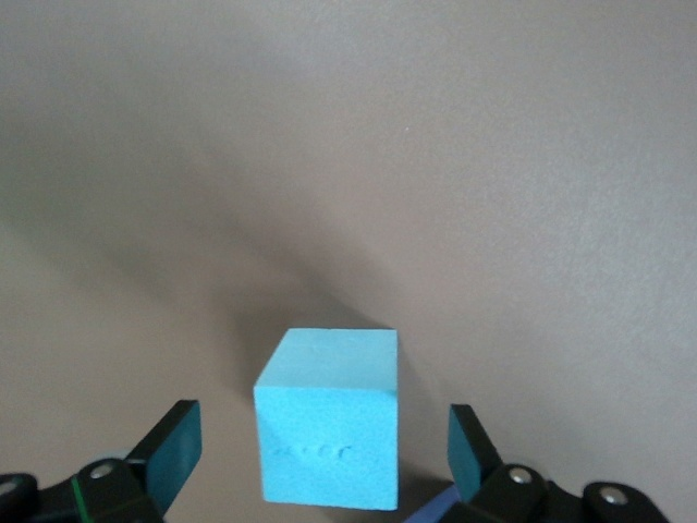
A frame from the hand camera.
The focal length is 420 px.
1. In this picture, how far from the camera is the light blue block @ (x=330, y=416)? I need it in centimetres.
roughly 17.0 cm
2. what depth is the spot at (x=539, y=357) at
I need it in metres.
roughly 0.217 m
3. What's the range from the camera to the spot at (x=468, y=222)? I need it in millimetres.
roughly 205 mm
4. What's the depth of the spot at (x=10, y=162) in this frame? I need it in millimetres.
roughly 222 mm
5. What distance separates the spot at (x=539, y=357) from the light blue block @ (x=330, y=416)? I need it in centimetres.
roughly 11.7 cm
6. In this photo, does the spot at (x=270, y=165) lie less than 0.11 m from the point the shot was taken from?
no
